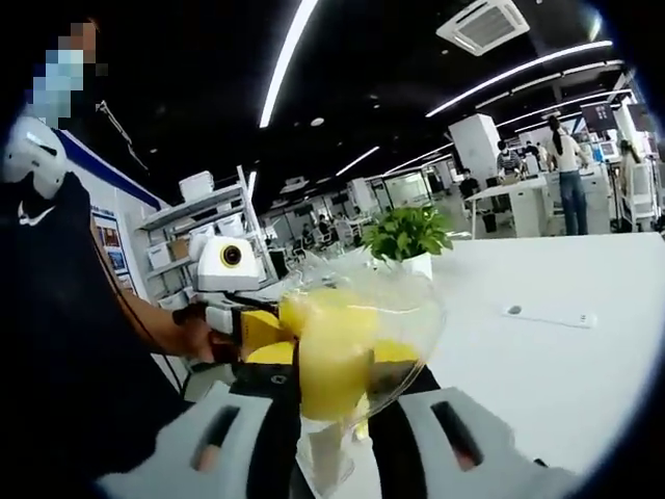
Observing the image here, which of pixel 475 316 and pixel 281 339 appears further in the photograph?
pixel 475 316

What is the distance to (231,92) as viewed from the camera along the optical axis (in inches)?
73.36

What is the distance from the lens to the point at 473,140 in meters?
3.77

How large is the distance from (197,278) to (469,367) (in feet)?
1.62

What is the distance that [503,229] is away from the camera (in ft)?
10.07

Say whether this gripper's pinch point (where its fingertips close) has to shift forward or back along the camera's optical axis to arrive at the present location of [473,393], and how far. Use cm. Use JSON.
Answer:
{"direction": "forward", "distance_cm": 14.2}

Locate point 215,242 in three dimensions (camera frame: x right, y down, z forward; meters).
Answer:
(-0.130, -0.004, 0.217)

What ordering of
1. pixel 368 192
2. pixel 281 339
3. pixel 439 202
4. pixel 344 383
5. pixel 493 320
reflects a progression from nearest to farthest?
pixel 344 383
pixel 281 339
pixel 493 320
pixel 439 202
pixel 368 192

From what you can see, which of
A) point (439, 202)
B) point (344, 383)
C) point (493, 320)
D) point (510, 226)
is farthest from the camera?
point (439, 202)

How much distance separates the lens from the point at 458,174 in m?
4.62

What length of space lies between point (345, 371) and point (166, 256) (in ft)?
8.45

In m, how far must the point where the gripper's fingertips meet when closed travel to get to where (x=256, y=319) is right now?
0.07

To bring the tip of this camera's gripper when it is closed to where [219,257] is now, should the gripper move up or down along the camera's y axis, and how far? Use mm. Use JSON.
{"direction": "up", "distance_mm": 43}

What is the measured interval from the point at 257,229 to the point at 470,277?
198.4cm

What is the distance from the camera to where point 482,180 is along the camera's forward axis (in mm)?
3912

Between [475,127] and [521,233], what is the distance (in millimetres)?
2896

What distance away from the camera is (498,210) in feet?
9.96

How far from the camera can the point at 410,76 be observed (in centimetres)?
235.6

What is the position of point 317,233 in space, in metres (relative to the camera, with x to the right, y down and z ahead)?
(-0.420, -0.324, 5.599)

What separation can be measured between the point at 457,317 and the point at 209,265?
0.61 m

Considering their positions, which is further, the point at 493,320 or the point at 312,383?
the point at 493,320

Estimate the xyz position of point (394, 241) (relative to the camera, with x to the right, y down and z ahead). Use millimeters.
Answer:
(225, -16, 796)

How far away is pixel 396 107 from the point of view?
10.834 ft

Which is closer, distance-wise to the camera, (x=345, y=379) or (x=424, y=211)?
(x=345, y=379)

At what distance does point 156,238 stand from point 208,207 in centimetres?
104.7

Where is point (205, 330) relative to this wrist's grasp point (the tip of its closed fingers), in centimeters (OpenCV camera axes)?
(-16.7, 4.6, 9.1)

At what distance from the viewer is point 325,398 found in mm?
77
